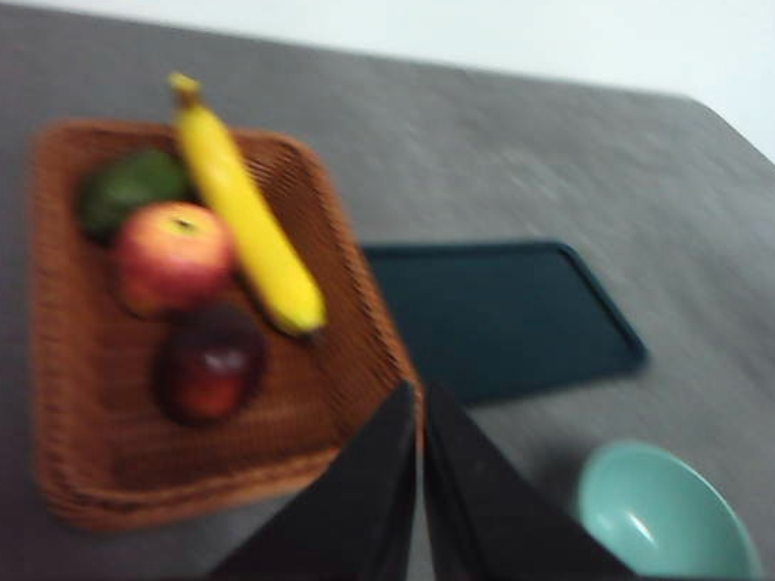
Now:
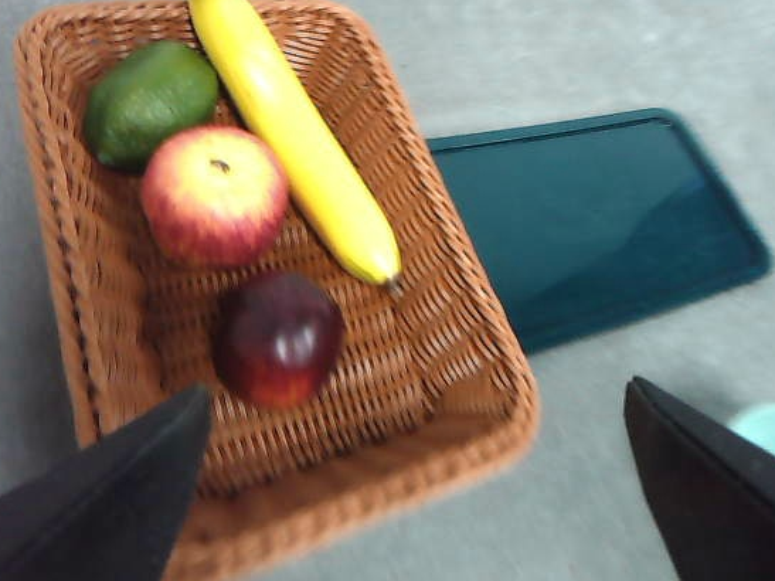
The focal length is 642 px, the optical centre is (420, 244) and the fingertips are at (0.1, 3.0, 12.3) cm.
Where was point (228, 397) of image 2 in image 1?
[161, 419]
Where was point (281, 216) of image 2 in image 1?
[225, 270]
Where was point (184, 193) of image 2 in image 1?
[148, 240]
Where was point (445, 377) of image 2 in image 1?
[354, 413]
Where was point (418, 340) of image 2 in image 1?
[334, 387]
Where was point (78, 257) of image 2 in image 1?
[53, 285]
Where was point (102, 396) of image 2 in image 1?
[56, 396]
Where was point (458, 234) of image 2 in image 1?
[374, 296]
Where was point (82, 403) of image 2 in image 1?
[39, 395]
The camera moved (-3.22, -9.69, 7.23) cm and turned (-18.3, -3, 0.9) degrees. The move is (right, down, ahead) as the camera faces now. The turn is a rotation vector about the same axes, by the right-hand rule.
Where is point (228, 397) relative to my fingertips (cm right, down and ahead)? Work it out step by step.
Same point in image 1: (161, 419)
Lens distortion: small
With the camera's turn undone = (161, 419) rotated by (18.3, 3, -0.9) degrees = (209, 212)
Disparity in y = 212 - 397 = -185 px
Pixels from centre = 212 - 244 = -32 px
Depth = (focal length * move down - pixels from centre * move ahead) / disparity = (642 * (-9.69) - (-32) * 7.23) / (-185) = (-6220.98 - (-231.36)) / (-185) = -5989.62 / (-185) = 32.4 cm
Right of the camera = (x - centre x) * depth / focal length = (228 - 420) * 32.4 / 642 = -9.7 cm
Down from the camera = (y - centre y) * depth / focal length = (397 - 244) * 32.4 / 642 = 7.7 cm
From the fingertips = (right, down, depth) - fingertips = (-9.7, 7.7, 32.4) - (0.1, 3.0, 12.3) = (-9.8, 4.7, 20.1) cm
Is that point where the fingertips would close? no
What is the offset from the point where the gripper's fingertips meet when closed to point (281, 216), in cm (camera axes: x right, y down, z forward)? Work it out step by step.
Same point in image 1: (225, 270)
Lens distortion: small
With the camera's turn undone = (225, 270) rotated by (18.3, 3, -0.9) degrees = (254, 64)
Disparity in y = 64 - 216 = -152 px
Pixels from centre = 64 - 244 = -180 px
Depth = (focal length * move down - pixels from centre * move ahead) / disparity = (642 * (-9.69) - (-180) * 7.23) / (-152) = (-6220.98 - (-1301.4)) / (-152) = -4919.58 / (-152) = 32.4 cm
Right of the camera = (x - centre x) * depth / focal length = (281 - 420) * 32.4 / 642 = -7.0 cm
Down from the camera = (y - centre y) * depth / focal length = (216 - 244) * 32.4 / 642 = -1.4 cm
From the fingertips = (right, down, depth) - fingertips = (-7.0, -1.4, 32.4) - (0.1, 3.0, 12.3) = (-7.1, -4.4, 20.1) cm
Is that point where the fingertips would close? no
